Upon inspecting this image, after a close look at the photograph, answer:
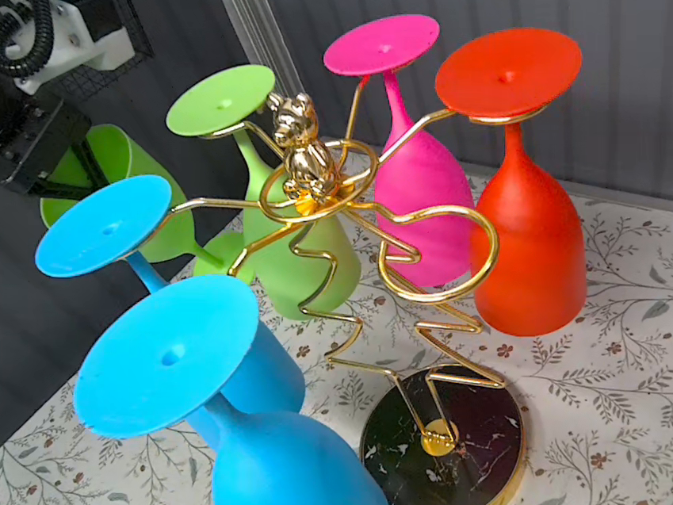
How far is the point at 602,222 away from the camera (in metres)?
0.59

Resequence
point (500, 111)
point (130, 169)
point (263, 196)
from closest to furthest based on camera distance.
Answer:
1. point (500, 111)
2. point (263, 196)
3. point (130, 169)

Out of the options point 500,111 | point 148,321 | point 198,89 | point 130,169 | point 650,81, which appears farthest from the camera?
point 650,81

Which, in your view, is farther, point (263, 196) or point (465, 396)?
point (465, 396)

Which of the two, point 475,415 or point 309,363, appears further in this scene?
point 309,363

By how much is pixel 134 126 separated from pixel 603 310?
65.5cm

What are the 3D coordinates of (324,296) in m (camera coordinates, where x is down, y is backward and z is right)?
(0.033, -0.415, -0.006)

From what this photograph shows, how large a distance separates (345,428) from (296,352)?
128 millimetres

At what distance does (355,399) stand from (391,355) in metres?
0.06

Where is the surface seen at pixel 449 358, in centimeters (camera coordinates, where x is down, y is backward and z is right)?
(10.6, -54.2, 11.9)

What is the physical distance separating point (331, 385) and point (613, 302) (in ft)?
1.02

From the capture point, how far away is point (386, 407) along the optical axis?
50.9 centimetres

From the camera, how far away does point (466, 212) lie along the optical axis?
0.746ft

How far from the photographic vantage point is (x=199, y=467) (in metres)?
0.57

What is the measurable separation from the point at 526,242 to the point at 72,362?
70.7 centimetres

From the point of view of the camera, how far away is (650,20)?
1.667 ft

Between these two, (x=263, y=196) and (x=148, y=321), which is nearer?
(x=148, y=321)

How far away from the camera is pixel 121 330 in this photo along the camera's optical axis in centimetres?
24.2

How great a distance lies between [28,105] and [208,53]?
1.640 feet

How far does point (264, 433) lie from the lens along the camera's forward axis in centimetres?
25.1

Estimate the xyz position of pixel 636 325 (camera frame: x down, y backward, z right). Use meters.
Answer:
(0.067, -0.483, 0.297)

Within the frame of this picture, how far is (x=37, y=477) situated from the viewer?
646 mm

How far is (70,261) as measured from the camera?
30.1 centimetres
